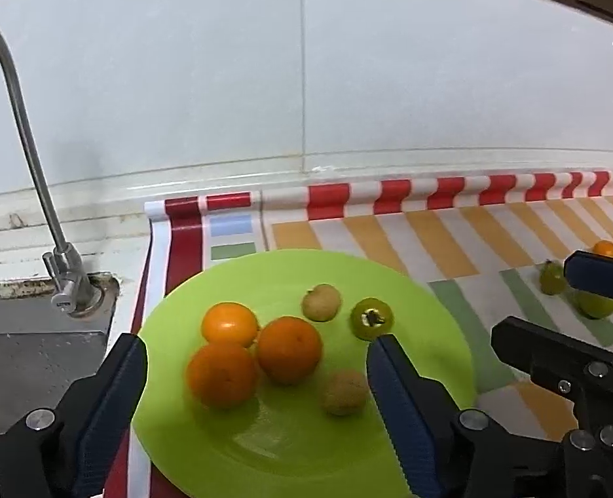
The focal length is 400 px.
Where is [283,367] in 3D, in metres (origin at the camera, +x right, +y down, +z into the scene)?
(-0.013, 0.069, 0.228)

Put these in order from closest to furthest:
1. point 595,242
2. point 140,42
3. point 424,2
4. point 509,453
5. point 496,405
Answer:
point 509,453 → point 496,405 → point 140,42 → point 424,2 → point 595,242

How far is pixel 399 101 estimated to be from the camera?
0.373 m

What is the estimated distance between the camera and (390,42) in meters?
0.335

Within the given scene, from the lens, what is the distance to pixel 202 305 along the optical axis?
0.926 ft

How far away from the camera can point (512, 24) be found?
34.0cm

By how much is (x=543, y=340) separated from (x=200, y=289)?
0.780ft

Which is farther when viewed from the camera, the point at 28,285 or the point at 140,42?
the point at 28,285

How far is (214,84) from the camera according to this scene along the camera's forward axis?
32.7 cm

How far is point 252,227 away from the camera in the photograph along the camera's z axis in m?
0.392

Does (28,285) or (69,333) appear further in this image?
(28,285)

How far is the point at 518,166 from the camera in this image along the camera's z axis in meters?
0.440

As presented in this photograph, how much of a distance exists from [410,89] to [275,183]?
0.542 ft

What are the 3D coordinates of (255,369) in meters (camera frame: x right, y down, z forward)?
(-0.029, 0.070, 0.225)

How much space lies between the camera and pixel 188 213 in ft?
1.214

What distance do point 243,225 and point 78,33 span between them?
24.2 cm

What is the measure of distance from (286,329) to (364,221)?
198mm

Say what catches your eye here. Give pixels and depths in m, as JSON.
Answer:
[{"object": "loose green fruits", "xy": [595, 305], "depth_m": 0.281}]
